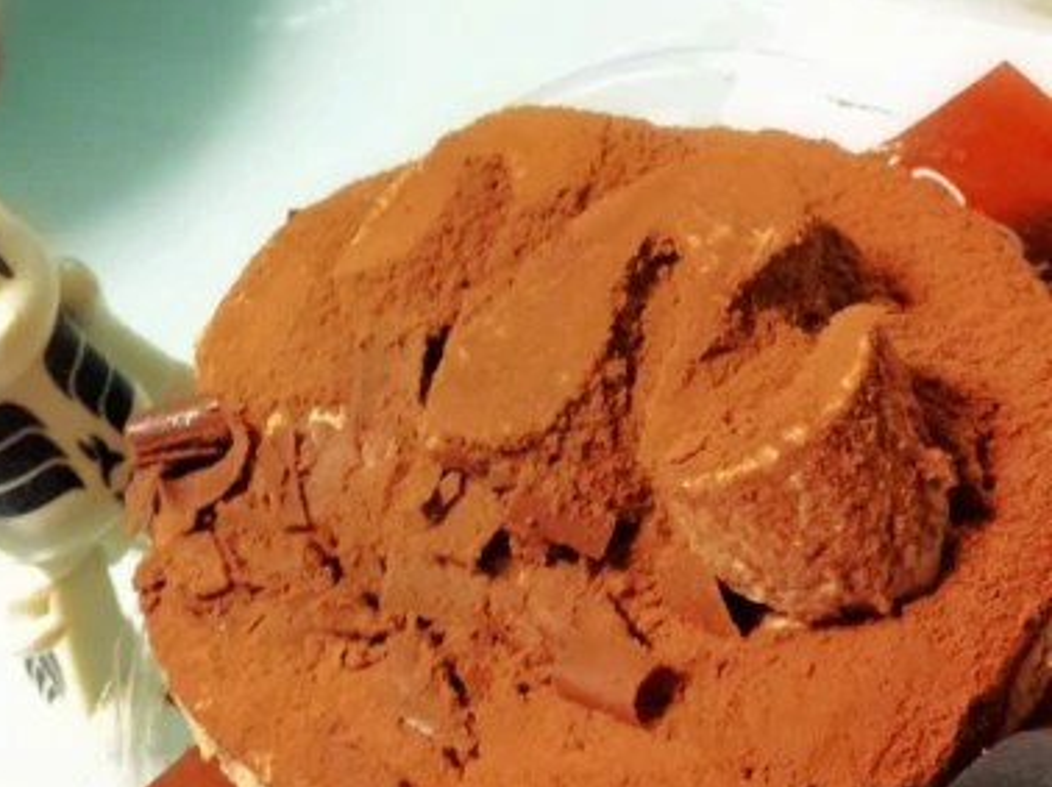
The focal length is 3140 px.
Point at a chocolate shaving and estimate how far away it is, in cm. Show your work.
Position in the image: (182, 463)
Endpoints: (134, 532), (221, 404)
Size in the image = √((221 − 134)² + (532 − 404)²) = 155 px
Real size ≈ 1.3 cm
Depth = focal length × real size ÷ size in the image = 3140 × 1.3 ÷ 155 = 26.3 cm
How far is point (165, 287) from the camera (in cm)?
34.0
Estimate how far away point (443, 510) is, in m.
0.246
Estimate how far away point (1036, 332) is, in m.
0.253
